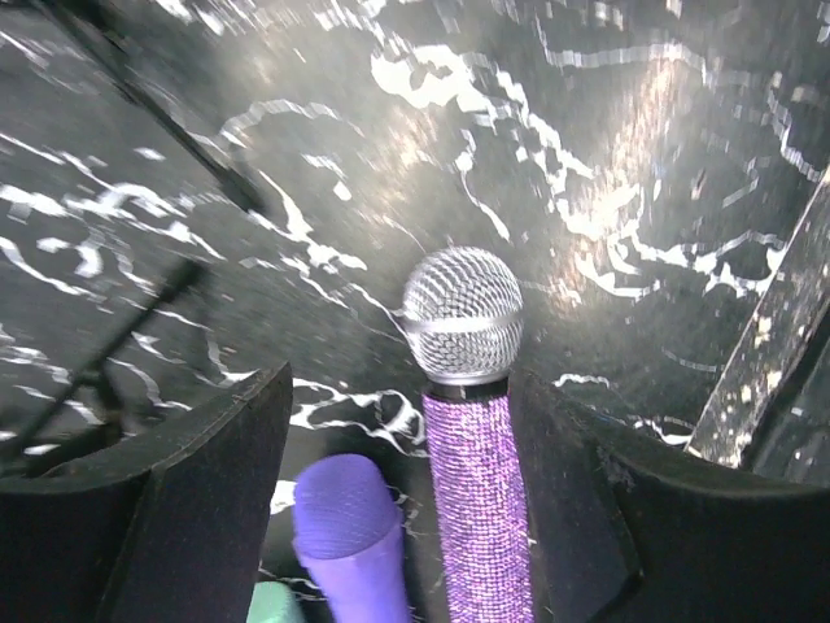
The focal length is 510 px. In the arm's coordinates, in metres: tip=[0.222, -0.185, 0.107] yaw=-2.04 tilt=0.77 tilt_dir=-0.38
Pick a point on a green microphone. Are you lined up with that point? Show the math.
Green microphone: pixel (272, 602)
Where the gripper would land if it went straight down: (411, 346)
Offset right in the picture ≈ -0.065 m
Offset up in the picture ≈ -0.130 m
Picture right, in the arm's axes = (cos(yaw), sin(yaw)) = (cos(-2.04), sin(-2.04)) = (-0.452, -0.892)
Picture up, in the arm's axes = (-sin(yaw), cos(yaw)) = (0.892, -0.452)
Move = offset right × picture right + offset up × picture up = -0.065 × (-0.452, -0.892) + (-0.130) × (0.892, -0.452) = (-0.087, 0.117) m
New position = tip + move = (0.222, -0.185) + (-0.087, 0.117) = (0.135, -0.068) m
Length of the move = √((-0.087)² + 0.117²) = 0.146 m
Lined up (within 0.02 m)? 0.146 ≥ 0.02, so no
